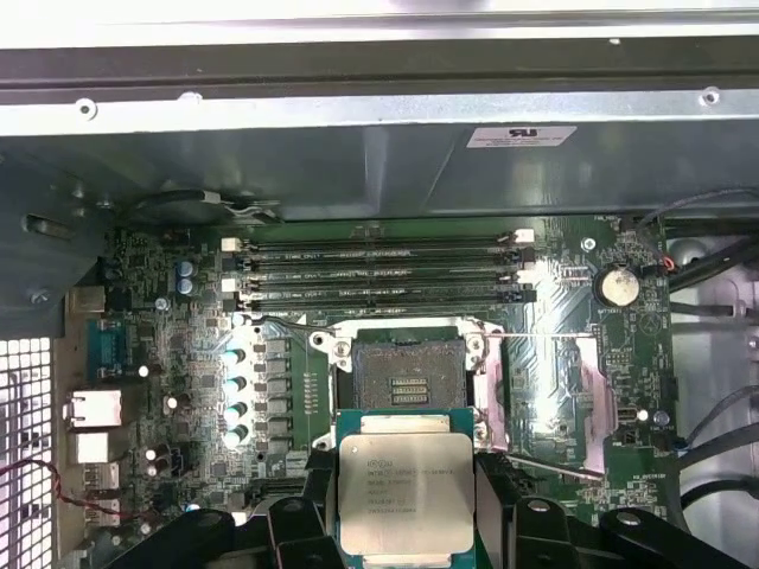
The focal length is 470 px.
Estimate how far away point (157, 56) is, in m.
0.101
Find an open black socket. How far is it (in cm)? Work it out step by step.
Pixel: (410, 375)
Edges: (354, 375), (463, 373)
Apparent size = √((463 − 354)² + (375 − 373)²) = 109 px
True size ≈ 5.7 cm
Distance = focal length × true size / apparent size = 470 × 5.7 / 109 = 24.6 cm
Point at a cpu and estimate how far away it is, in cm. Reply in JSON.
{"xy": [402, 488], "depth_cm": 14.4}
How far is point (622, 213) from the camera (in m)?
0.254
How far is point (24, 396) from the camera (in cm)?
19.7
